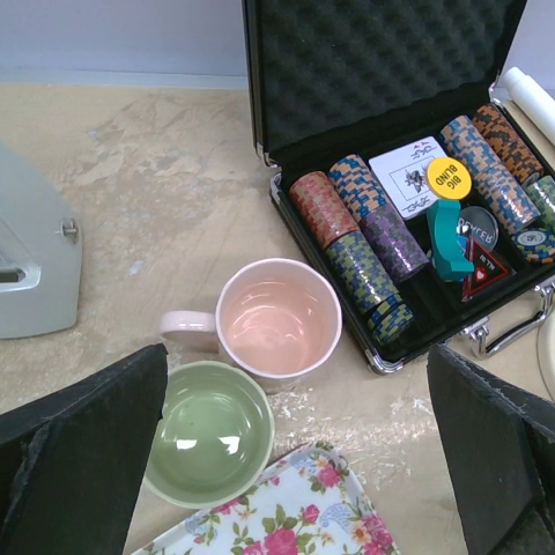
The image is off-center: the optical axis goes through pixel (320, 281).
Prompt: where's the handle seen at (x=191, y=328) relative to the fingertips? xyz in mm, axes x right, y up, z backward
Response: (-79, -8, -156)

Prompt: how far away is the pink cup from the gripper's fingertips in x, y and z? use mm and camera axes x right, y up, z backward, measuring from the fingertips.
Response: (-31, -12, -245)

